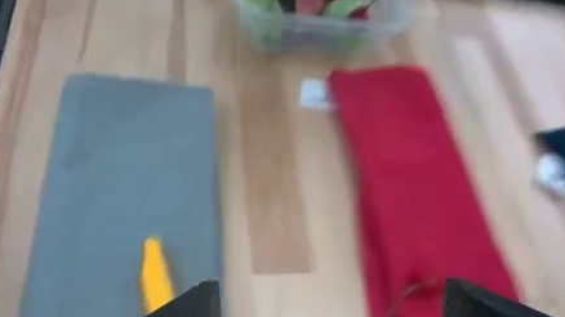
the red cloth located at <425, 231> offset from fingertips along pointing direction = 224 millimeters
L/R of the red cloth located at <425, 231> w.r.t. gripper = Right
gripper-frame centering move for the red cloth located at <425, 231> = Right: 98 millimeters, then down: 73 millimeters
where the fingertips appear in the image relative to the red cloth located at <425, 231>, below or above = Below
